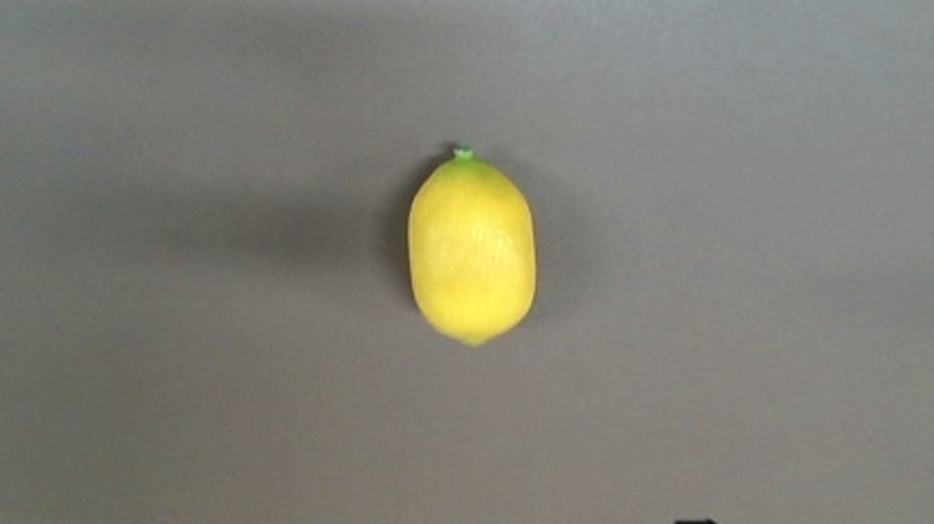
From end to end, how long is the lemon? [centimetres] 9.0 cm
